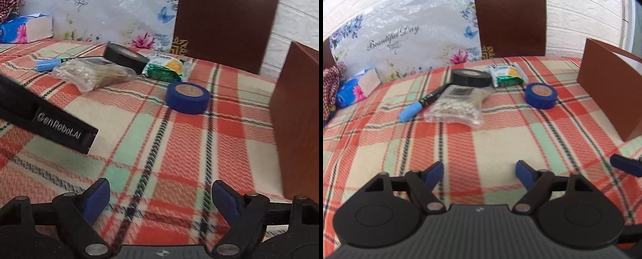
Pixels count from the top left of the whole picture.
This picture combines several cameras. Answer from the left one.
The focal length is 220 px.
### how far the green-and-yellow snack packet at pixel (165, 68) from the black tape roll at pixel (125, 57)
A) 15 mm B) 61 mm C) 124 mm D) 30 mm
B

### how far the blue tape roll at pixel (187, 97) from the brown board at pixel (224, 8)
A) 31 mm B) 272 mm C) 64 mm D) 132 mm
B

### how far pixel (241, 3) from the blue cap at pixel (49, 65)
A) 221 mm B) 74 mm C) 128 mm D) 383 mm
D

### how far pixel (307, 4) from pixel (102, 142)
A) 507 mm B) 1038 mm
A

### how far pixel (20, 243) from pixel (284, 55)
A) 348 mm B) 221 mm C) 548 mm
C

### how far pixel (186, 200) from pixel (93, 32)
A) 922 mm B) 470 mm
B

